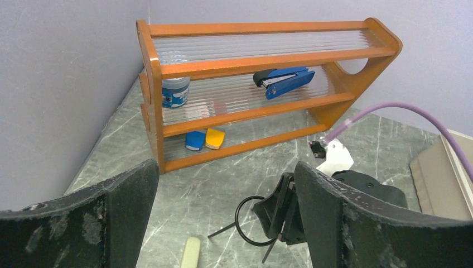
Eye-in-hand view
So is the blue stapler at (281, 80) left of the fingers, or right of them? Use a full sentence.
For alignment with the blue stapler at (281, 80), the direction of travel is right.
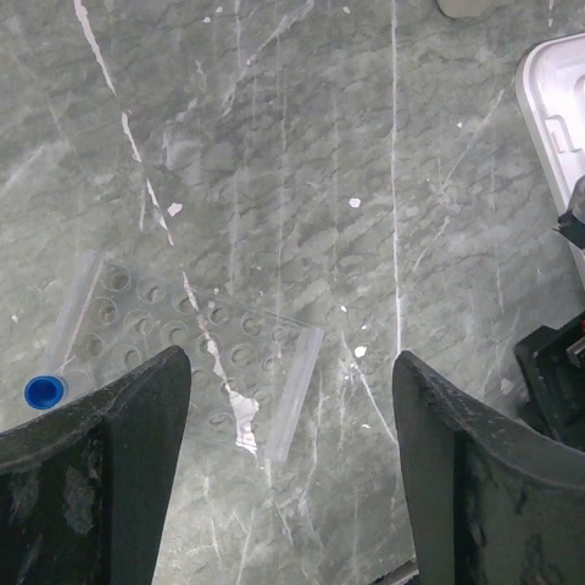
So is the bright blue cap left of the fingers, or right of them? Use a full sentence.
For alignment with the bright blue cap, the direction of travel is left.
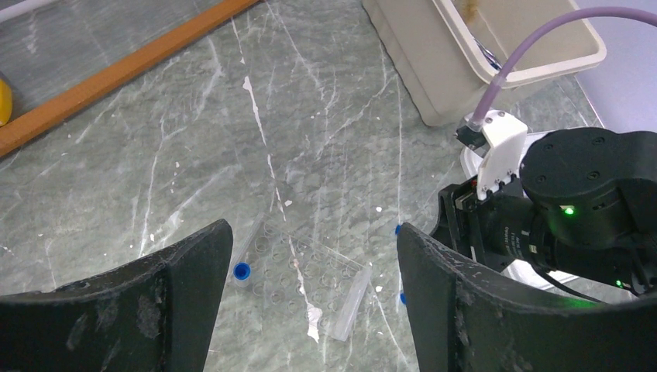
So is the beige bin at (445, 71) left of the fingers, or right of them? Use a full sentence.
For alignment with the beige bin, the direction of travel is right.
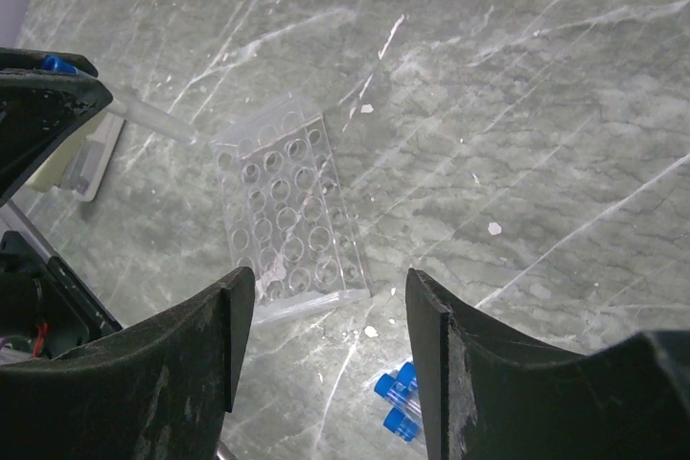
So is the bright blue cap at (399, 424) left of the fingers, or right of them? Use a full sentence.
For alignment with the bright blue cap at (399, 424), the direction of travel is right.
